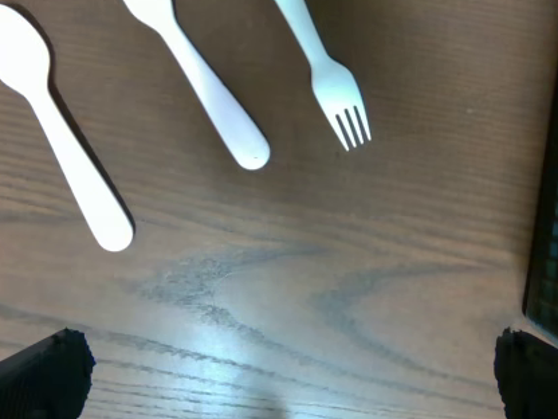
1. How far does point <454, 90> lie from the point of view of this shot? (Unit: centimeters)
27.5cm.
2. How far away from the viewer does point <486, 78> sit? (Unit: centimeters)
27.5cm.
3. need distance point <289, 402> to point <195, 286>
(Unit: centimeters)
9.4cm.
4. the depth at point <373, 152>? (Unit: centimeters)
27.4cm.
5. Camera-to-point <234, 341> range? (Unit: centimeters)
27.4cm.
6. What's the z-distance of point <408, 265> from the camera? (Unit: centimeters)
27.6cm.
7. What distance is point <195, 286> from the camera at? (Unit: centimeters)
27.2cm.
